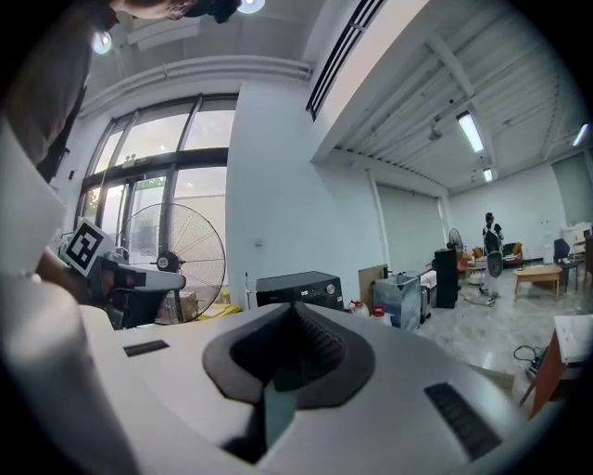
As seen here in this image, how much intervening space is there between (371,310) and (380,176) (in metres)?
2.548

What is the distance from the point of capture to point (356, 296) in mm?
1879

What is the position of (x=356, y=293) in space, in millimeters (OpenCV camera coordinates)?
(879, 844, 1883)

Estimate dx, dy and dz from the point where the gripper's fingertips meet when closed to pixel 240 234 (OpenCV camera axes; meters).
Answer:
(-0.640, -0.076, 1.443)

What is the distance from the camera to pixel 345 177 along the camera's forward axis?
2.136 meters

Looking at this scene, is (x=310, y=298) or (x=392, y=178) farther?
(x=392, y=178)

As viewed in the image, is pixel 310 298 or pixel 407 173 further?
pixel 407 173

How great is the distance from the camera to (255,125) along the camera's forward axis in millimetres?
1807

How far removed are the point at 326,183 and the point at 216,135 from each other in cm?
209.6

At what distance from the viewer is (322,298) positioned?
35.80 inches

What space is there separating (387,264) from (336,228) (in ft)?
3.769

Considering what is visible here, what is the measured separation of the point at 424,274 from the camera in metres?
2.628

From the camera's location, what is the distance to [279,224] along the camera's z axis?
5.580 ft

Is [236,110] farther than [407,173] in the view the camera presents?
No

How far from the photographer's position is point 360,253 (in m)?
2.001

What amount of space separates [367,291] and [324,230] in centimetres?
114.8

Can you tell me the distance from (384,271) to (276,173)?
220.4 cm

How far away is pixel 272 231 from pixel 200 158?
1.651 metres

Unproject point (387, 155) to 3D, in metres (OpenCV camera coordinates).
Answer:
(1.750, -1.551, 2.183)

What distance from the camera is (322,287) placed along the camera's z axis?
3.022ft

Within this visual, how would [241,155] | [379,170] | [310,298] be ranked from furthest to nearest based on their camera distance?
[379,170] > [241,155] > [310,298]

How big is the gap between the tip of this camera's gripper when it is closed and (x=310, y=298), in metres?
0.864

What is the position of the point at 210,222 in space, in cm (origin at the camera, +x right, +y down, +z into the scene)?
(-119.1, -19.6, 176.4)

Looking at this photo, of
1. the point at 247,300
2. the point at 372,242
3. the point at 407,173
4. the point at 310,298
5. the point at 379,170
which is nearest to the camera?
the point at 310,298

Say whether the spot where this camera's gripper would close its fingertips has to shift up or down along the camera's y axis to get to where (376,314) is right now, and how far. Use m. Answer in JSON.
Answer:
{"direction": "down", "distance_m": 0.684}

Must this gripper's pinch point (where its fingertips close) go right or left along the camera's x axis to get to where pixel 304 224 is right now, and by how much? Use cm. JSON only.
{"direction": "right", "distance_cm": 10.9}

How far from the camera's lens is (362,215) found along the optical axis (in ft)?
6.967
